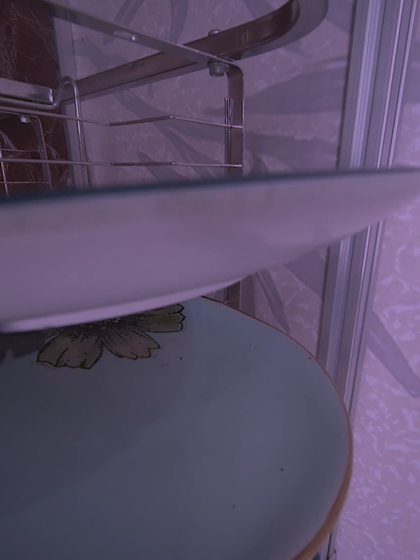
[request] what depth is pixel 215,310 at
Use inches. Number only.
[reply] 9
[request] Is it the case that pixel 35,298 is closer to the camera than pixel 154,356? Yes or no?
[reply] yes
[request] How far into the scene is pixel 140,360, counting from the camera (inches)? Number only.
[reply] 8
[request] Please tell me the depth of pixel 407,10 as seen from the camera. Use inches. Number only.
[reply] 9
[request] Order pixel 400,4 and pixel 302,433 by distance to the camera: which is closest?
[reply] pixel 302,433
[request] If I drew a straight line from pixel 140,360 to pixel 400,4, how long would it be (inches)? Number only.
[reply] 11
